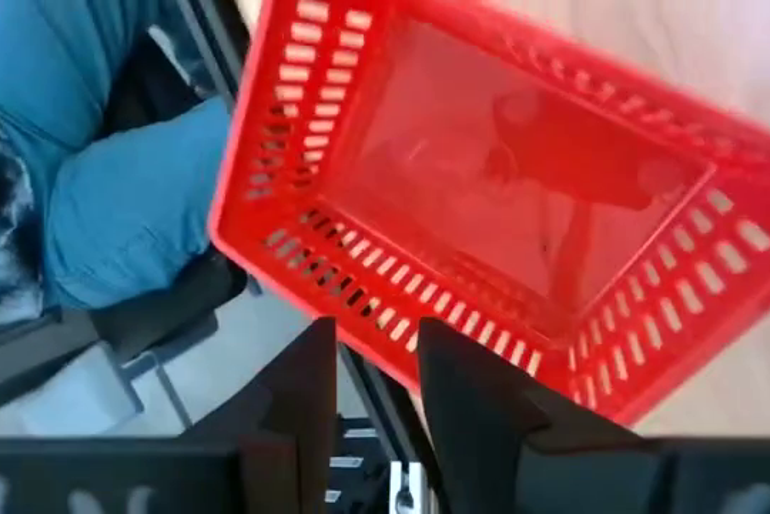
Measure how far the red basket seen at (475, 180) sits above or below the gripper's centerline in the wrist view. up: 0.021 meters
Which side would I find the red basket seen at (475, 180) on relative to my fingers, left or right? right
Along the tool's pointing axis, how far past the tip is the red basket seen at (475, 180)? roughly 0.078 meters
